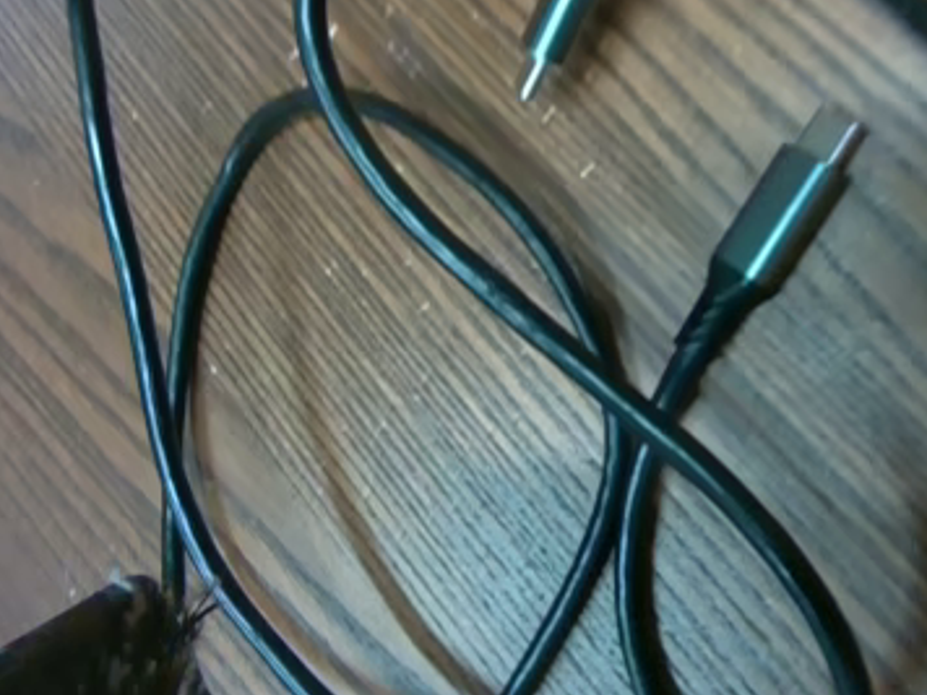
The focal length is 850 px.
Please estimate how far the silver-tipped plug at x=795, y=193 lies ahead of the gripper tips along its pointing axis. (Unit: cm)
5.1cm
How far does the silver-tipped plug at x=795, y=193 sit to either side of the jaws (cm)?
Right 3.3cm
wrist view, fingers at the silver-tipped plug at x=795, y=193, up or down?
Up
